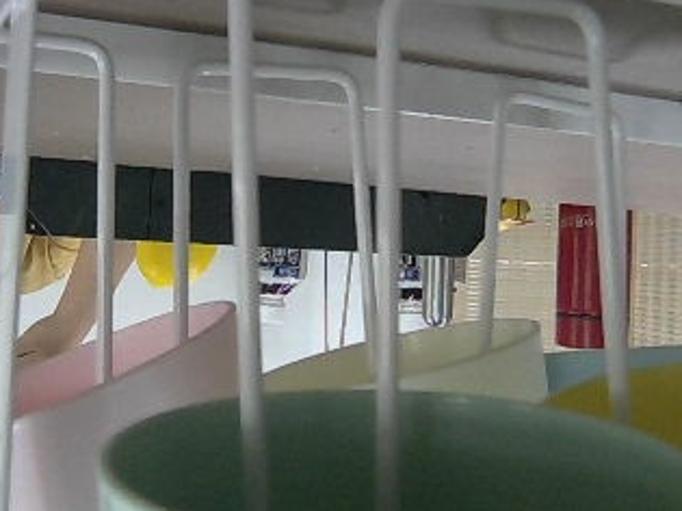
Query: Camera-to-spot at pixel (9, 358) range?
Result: 6.4 in
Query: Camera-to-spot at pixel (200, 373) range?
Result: 8.0 in
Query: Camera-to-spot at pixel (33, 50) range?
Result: 6.5 in
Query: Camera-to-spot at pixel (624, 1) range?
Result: 8.0 in
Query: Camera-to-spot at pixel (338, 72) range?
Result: 9.3 in
